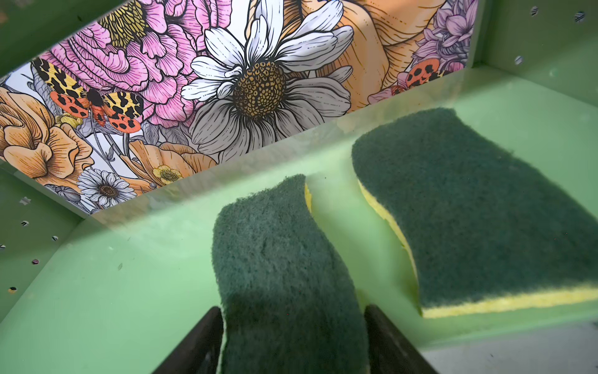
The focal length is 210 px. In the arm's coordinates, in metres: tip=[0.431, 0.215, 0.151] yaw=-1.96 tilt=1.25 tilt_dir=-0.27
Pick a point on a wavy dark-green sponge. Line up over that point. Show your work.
Wavy dark-green sponge: pixel (282, 275)
Where the gripper would land: (290, 317)
Offset right in the picture ≈ -0.002 m
Offset up in the picture ≈ 0.016 m
Picture right, in the arm's axes = (cos(yaw), sin(yaw)) = (cos(-1.96), sin(-1.96)) = (-0.379, -0.925)
Picture up, in the arm's axes = (-sin(yaw), cos(yaw)) = (0.925, -0.379)
Move = offset right · picture right + offset up · picture up = -0.002 · (-0.379, -0.925) + 0.016 · (0.925, -0.379) = (0.016, -0.004) m
New position = tip + move = (0.431, 0.215) + (0.016, -0.004) = (0.447, 0.211) m
Distance to move = √(0.016² + (-0.004)²) = 0.016 m
Lined up before moving (within 0.02 m)? 0.016 < 0.02, so yes
